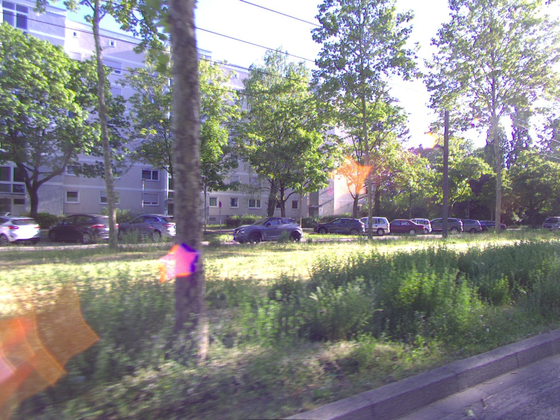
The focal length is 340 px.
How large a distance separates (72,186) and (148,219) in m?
20.1

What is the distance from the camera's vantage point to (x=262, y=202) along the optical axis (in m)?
47.9

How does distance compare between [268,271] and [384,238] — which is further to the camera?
[384,238]

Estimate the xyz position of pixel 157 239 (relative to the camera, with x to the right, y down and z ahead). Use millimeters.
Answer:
(-4333, 1024, 12195)

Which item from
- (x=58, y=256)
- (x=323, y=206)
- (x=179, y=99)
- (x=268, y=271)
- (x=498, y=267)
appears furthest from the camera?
(x=323, y=206)

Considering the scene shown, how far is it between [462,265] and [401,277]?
10.5 ft

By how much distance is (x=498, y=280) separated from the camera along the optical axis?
17.1ft

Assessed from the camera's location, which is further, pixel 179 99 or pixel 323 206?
pixel 323 206

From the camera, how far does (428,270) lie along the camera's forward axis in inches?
189

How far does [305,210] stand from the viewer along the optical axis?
49.6 metres

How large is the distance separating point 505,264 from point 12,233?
818 inches

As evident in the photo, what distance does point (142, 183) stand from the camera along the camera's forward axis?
129 feet

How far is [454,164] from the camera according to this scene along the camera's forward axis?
154 ft

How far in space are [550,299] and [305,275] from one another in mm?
4175

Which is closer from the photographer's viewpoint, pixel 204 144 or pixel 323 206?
pixel 204 144

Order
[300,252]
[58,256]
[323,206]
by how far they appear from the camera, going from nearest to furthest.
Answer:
[58,256]
[300,252]
[323,206]

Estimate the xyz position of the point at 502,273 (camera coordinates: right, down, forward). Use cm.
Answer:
(391, 108, 605)

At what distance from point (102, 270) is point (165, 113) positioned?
6092 mm

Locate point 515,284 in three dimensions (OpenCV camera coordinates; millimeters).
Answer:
(4069, 1229, 5937)

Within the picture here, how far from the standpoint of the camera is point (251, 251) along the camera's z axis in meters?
12.2

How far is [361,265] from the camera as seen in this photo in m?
5.74

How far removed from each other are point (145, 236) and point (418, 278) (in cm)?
981

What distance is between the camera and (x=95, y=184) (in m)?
36.8
